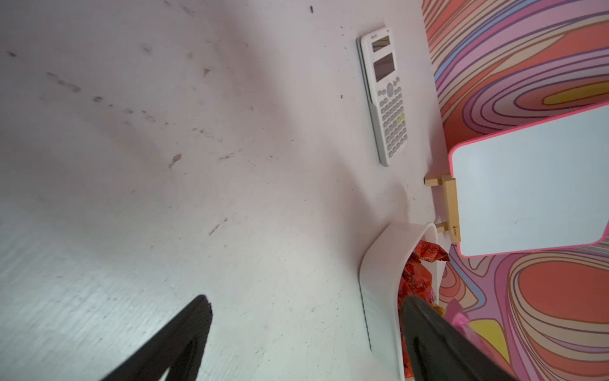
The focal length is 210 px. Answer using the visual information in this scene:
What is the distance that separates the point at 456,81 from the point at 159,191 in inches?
23.96

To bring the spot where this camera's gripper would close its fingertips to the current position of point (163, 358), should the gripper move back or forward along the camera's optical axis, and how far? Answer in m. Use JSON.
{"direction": "back", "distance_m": 0.030}

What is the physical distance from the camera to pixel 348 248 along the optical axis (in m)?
0.302

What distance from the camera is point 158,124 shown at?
13.7 centimetres

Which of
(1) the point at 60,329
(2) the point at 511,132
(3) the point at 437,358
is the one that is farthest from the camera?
(2) the point at 511,132

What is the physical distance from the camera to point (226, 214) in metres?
0.173

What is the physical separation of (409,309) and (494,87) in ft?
1.914

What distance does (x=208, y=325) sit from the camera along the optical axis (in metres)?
0.096

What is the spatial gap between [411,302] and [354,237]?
0.733 feet

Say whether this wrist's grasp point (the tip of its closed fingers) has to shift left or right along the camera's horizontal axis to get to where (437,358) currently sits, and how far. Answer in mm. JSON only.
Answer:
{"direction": "right", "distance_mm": 44}

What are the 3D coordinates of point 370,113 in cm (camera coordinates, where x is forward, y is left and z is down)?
(30.5, -9.4, -9.9)

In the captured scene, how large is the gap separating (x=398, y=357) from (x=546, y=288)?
62.6cm

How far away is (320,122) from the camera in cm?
23.8

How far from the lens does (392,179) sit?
37.6 centimetres

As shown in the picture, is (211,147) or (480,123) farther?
(480,123)

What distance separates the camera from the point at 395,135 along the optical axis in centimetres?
33.2

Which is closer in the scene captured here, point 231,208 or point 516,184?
point 231,208

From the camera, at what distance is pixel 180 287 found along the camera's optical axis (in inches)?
6.08

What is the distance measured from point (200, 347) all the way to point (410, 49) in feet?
1.542

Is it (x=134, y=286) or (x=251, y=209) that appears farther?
(x=251, y=209)

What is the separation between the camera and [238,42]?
167 millimetres

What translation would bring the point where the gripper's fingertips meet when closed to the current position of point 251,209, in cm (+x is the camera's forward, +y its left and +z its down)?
(9.3, 4.8, -3.2)

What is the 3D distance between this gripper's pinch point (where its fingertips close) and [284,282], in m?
0.136

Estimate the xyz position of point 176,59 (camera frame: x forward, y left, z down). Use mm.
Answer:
(140, 85, -79)

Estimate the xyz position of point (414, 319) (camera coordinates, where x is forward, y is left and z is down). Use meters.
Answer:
(0.084, -0.043, 0.048)

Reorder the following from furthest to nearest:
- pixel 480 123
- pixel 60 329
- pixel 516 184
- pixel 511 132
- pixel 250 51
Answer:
pixel 480 123 > pixel 516 184 > pixel 511 132 > pixel 250 51 > pixel 60 329

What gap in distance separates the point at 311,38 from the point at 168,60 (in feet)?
0.462
